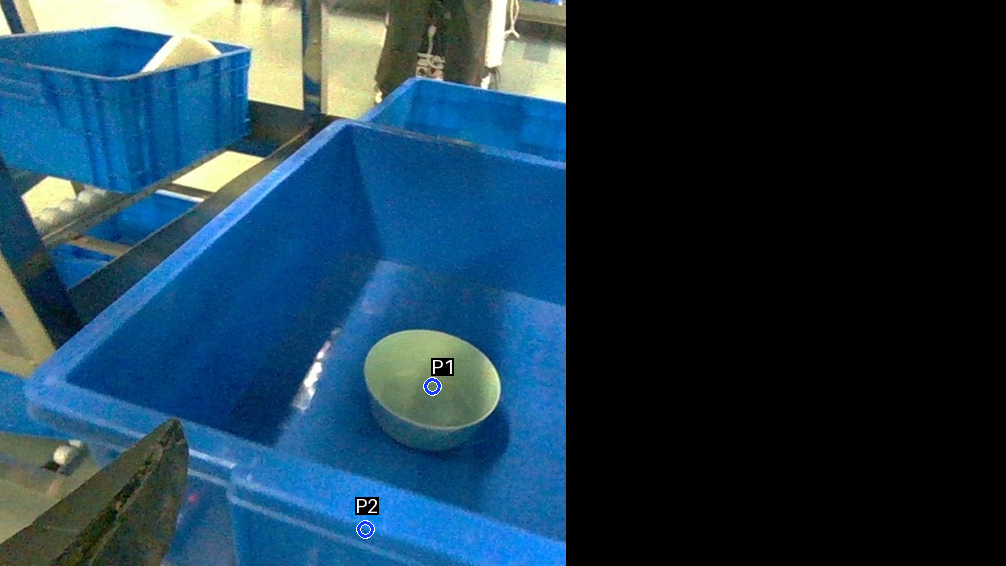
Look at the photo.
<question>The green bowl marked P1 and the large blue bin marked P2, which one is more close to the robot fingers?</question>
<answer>large blue bin</answer>
